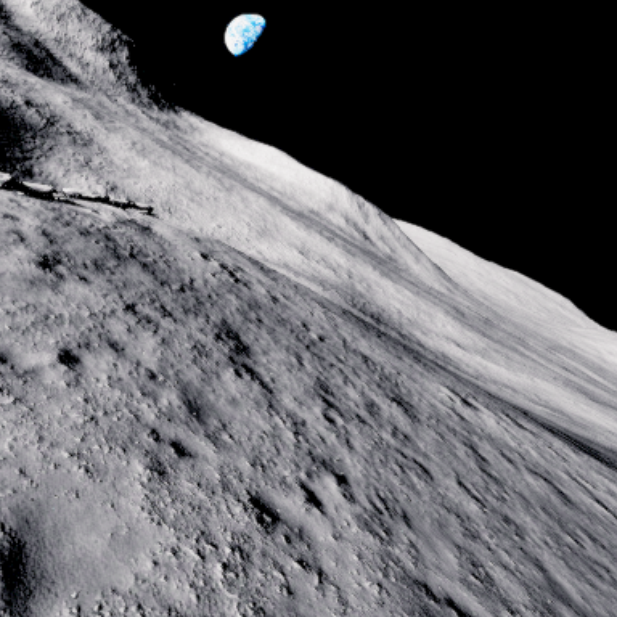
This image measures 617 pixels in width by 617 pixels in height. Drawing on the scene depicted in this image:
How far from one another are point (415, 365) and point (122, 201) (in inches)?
647

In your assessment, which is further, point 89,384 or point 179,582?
point 89,384

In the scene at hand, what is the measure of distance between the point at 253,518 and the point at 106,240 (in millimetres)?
11202

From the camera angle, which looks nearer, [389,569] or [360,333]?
[389,569]

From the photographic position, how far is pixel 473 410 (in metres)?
18.6

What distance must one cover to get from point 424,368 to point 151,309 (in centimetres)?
1349

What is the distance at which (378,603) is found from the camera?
627 cm

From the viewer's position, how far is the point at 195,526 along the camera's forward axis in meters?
5.85

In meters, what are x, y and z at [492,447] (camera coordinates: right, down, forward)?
(5.25, 3.92, 15.21)

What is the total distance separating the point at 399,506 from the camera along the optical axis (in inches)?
346

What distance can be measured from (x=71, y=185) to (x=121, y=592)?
82.0 metres

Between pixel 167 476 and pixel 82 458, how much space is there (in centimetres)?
102

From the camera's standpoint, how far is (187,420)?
784 cm

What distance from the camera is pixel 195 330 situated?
38.4ft

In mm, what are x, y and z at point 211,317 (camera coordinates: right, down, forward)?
(-2502, 187, 13210)

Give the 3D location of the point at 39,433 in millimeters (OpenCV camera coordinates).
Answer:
(-3048, 1386, 5921)

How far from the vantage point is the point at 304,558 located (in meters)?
6.31

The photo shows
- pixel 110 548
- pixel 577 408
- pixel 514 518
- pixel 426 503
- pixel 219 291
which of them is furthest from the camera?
pixel 577 408

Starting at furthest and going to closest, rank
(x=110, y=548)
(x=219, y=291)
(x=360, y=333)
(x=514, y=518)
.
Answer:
(x=360, y=333), (x=219, y=291), (x=514, y=518), (x=110, y=548)

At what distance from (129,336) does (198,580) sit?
5360mm

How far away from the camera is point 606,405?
7522cm

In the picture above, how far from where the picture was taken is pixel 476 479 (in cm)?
1195
